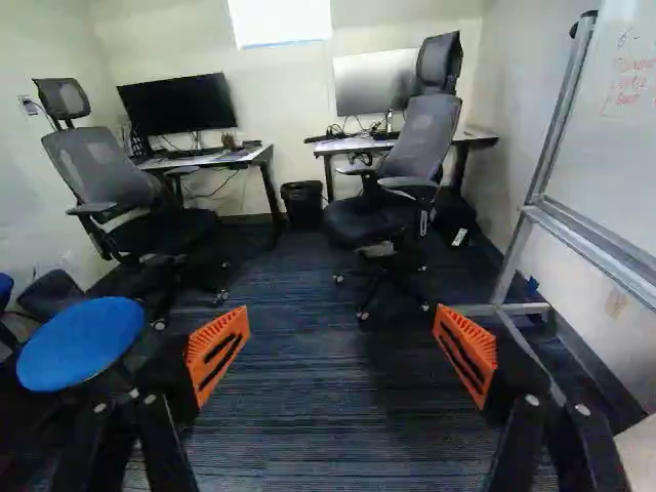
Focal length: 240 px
What distance is there between the spot at pixel (170, 240) and the grey chair @ (108, 185)? Tell me briefly.
0.4 m or so.
Estimate the extra distance from the camera to the spot at pixel (468, 159) compared with the grey chair @ (108, 185). Tell me briefly.
Something like 0.8 m.
What's the depth of the spot at pixel (533, 309) in this frame? Tell me briefly.
1.2 m or so.
Estimate the real-world distance between the spot at pixel (533, 309) and the spot at pixel (468, 159). Tell me briefly.
Straight line: 1.3 m.
What depth does the camera see the spot at pixel (170, 240) at? Answer in a sentence.
Its depth is about 1.3 m.
Which is further off, the spot at pixel (260, 291) or the spot at pixel (604, 452)? Answer in a sentence.
The spot at pixel (260, 291) is further away.
